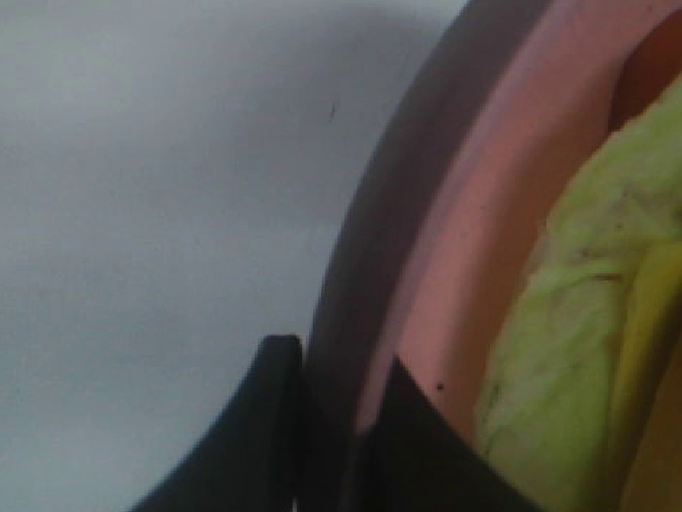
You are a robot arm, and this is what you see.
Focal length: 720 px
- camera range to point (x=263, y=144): 273 millimetres.
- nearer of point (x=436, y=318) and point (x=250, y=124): Point (x=436, y=318).
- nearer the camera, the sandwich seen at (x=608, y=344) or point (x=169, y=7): The sandwich seen at (x=608, y=344).
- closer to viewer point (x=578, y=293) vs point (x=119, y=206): Point (x=578, y=293).
